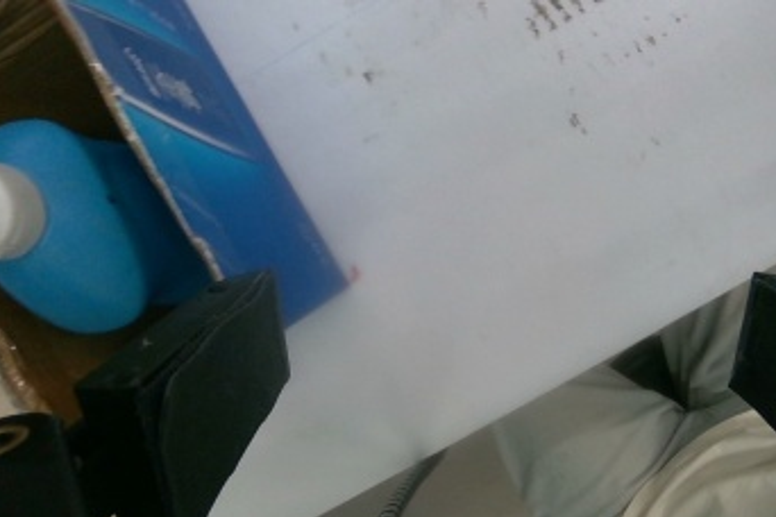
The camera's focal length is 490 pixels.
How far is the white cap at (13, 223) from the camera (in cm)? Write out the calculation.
Actual size ≈ 2.9 cm
Opposite edges: (13, 168), (13, 257)
Apparent size = 257 − 168 = 89 px
Depth = focal length × actual size ÷ apparent size = 490 × 2.9 ÷ 89 = 16.0 cm
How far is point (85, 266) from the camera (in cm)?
18.0
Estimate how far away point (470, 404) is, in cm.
36.1
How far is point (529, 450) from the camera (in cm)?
50.4
